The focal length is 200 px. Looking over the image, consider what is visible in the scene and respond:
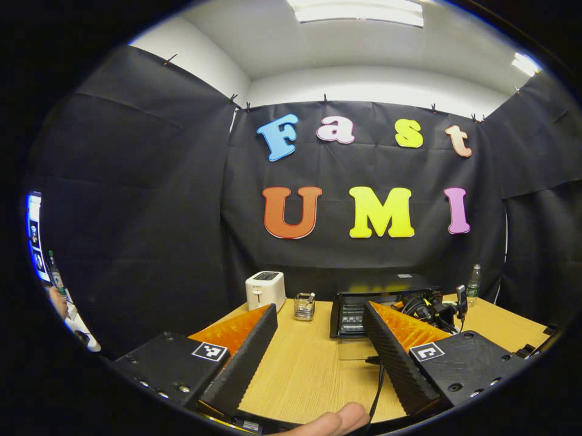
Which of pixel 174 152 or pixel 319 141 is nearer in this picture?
pixel 174 152

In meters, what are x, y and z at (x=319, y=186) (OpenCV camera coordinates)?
(0.143, -0.188, 0.985)

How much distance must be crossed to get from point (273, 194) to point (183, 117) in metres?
0.70

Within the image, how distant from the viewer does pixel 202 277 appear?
0.84m

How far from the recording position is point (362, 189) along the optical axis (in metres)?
0.93

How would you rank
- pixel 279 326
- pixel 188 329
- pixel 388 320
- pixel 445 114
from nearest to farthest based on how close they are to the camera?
pixel 388 320, pixel 279 326, pixel 188 329, pixel 445 114

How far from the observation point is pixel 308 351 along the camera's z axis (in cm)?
40.4

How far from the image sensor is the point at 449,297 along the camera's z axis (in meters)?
0.61

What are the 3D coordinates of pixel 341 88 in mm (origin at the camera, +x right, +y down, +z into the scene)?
(430, -1470, 1469)

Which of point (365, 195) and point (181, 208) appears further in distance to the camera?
point (365, 195)

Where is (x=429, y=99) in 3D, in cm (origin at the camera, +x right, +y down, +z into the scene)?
(120.3, -129.2, 110.6)

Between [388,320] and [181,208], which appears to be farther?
[181,208]

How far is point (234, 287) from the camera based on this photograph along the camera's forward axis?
0.99m

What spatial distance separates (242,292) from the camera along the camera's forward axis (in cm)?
98.6

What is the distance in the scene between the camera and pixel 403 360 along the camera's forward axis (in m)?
0.05

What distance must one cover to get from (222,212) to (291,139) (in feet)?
2.01

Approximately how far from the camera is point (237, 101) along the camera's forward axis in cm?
113.9

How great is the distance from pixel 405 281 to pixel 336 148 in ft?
2.76

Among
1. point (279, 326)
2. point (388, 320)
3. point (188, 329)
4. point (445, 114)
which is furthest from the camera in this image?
point (445, 114)

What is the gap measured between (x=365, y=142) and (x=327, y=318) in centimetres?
102.8

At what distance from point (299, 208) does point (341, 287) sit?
0.57 m

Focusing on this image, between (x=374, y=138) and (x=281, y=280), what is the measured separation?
0.99 metres

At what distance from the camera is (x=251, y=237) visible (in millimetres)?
992
